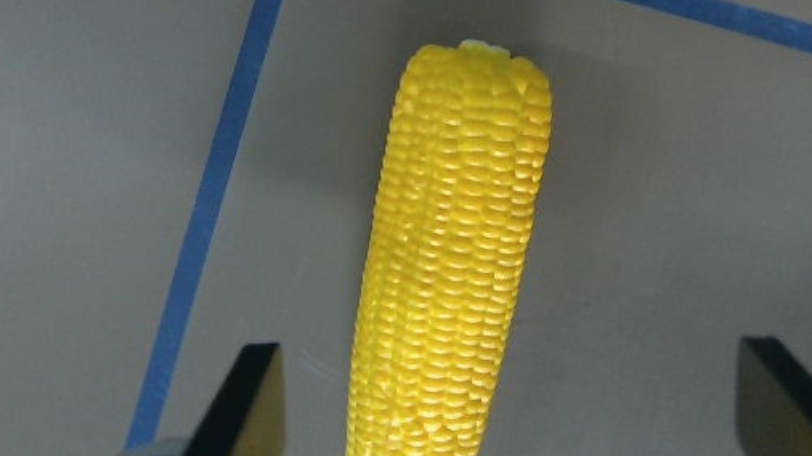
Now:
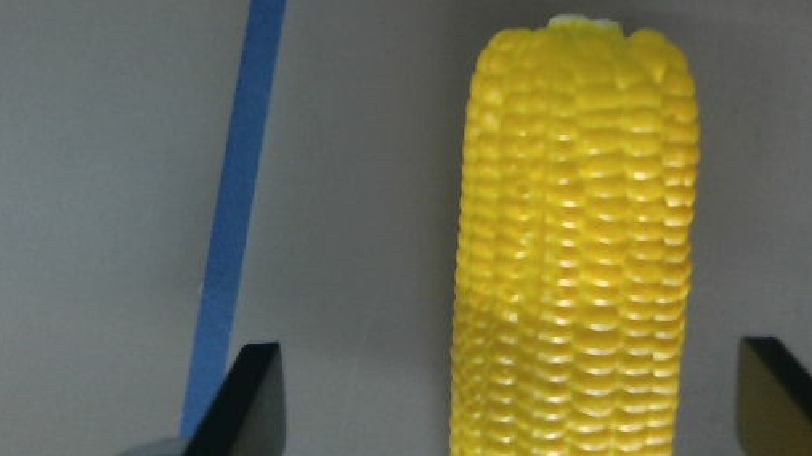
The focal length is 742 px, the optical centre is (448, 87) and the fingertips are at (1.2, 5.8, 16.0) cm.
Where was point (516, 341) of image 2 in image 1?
[404, 254]
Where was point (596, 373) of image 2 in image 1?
[453, 279]
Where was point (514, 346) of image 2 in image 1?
[403, 257]
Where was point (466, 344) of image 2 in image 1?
[373, 255]
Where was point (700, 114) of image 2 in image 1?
[553, 119]
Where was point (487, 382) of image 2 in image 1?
[382, 281]
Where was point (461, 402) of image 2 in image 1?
[365, 293]
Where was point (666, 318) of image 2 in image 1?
[506, 252]
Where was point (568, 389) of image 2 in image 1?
[434, 288]
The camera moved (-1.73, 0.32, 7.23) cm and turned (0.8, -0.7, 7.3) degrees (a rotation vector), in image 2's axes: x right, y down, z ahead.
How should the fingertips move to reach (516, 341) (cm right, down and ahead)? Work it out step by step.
Match in image 1: (404, 254)
Lens distortion: small
Without the rotation = (404, 254) rotated by (-0.8, 0.7, -7.3) degrees = (435, 268)
Shift in x = 435 - 516 = -81 px
Pixels from centre = 435 - 448 = -13 px
Depth = (focal length * move right - pixels from centre * move ahead) / shift = (742 * (-1.73) - (-13) * 7.23) / (-81) = (-1283.66 - (-93.99)) / (-81) = -1189.67 / (-81) = 14.7 cm
Right of the camera = (x - centre x) * depth / focal length = (516 - 448) * 14.7 / 742 = 1.3 cm
Down from the camera = (y - centre y) * depth / focal length = (341 - 87) * 14.7 / 742 = 5.0 cm
Offset = (right, down, depth) - fingertips = (1.3, 5.0, 14.7) - (1.2, 5.8, 16.0) = (0.1, -0.8, -1.3) cm
If I closed now, would that point be between the fingertips? yes
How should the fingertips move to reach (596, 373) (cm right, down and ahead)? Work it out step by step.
Match in image 1: (453, 279)
Lens distortion: small
Without the rotation = (453, 279) rotated by (-0.8, 0.7, -7.3) degrees = (487, 287)
Shift in x = 487 - 596 = -109 px
Pixels from centre = 487 - 448 = 39 px
Depth = (focal length * move right - pixels from centre * move ahead) / shift = (742 * (-1.73) - 39 * 7.23) / (-109) = (-1283.66 - 281.97) / (-109) = -1565.63 / (-109) = 14.4 cm
Right of the camera = (x - centre x) * depth / focal length = (596 - 448) * 14.4 / 742 = 2.9 cm
Down from the camera = (y - centre y) * depth / focal length = (373 - 87) * 14.4 / 742 = 5.6 cm
Offset = (right, down, depth) - fingertips = (2.9, 5.6, 14.4) - (1.2, 5.8, 16.0) = (1.7, -0.2, -1.6) cm
If I closed now, would that point be between the fingertips? yes
